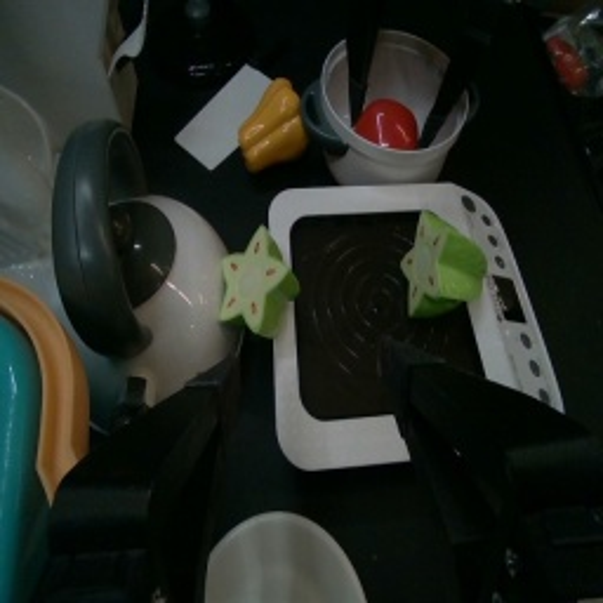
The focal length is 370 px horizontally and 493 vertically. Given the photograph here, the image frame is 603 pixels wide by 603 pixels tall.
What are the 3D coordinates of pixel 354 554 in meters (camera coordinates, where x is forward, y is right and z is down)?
(0.214, 0.030, 0.110)

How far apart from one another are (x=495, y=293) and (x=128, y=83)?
337mm

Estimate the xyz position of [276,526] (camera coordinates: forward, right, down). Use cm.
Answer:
(20.7, -1.5, 9.4)

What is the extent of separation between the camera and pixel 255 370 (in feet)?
0.84

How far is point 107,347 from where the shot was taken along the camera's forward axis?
0.17 m

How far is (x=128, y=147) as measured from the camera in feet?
0.67

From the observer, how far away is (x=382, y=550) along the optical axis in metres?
0.22

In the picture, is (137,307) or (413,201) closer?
(137,307)

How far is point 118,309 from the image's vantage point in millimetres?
159

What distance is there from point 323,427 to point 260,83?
0.28 meters

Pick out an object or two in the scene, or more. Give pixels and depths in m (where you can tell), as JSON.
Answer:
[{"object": "apple", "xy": [392, 121]}, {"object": "white scale", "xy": [319, 420], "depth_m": 0.211}, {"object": "white kettle", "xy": [166, 272], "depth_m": 0.203}]

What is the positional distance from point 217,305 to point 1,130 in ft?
0.52

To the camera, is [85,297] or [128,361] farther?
[128,361]

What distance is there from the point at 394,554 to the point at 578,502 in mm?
165

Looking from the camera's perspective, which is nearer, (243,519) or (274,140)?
(243,519)

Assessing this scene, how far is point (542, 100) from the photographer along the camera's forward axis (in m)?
0.38

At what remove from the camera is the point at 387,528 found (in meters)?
0.22

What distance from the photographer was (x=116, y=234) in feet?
0.60
